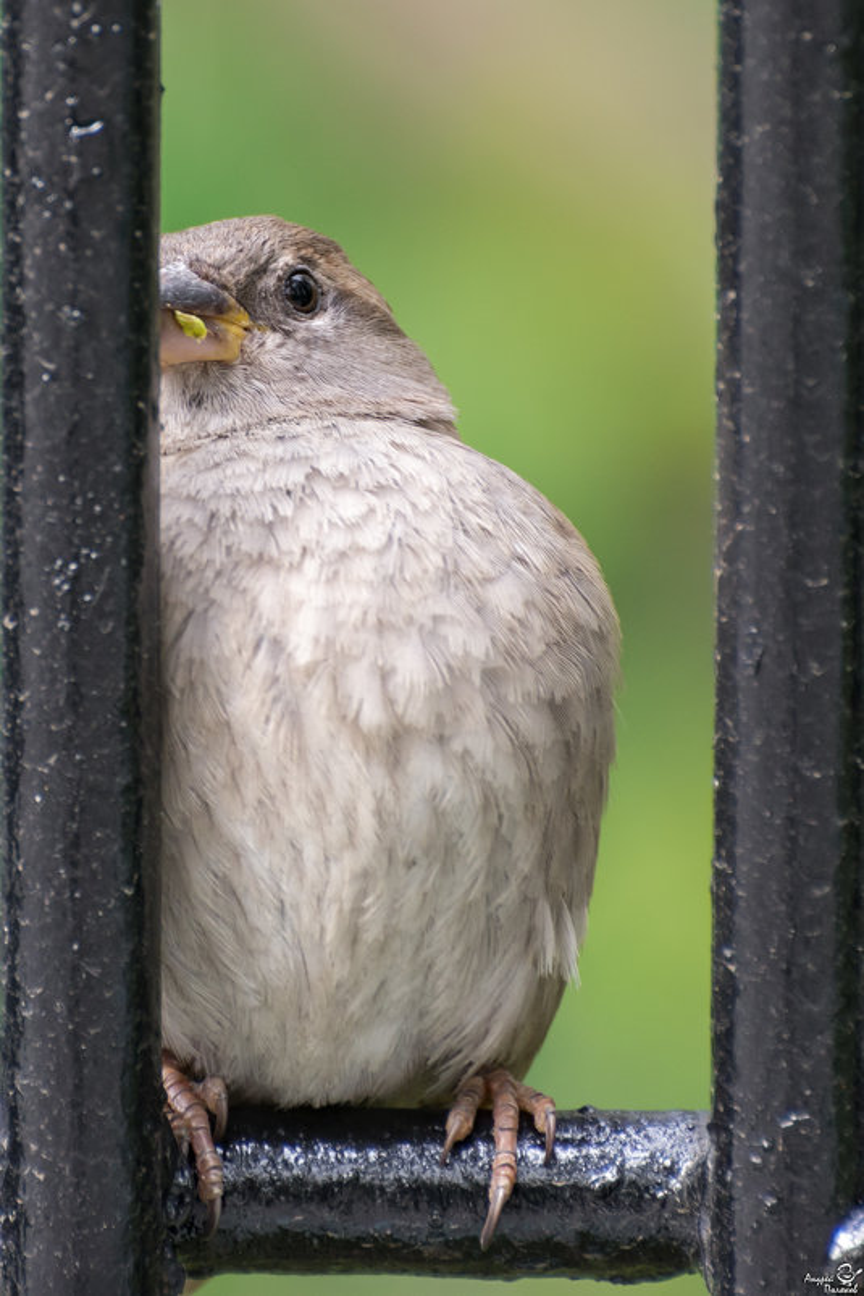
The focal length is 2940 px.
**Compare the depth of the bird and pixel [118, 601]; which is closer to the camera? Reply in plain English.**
Closer: pixel [118, 601]

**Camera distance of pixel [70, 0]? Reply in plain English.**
About 23.7 centimetres from the camera.

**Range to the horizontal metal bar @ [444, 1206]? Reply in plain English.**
That's 27.3 centimetres.

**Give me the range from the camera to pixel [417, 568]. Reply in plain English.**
Estimated at 31.0 centimetres.

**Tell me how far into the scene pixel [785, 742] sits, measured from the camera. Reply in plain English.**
Maybe 24.1 centimetres.

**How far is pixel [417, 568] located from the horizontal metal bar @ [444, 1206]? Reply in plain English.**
7.1 centimetres

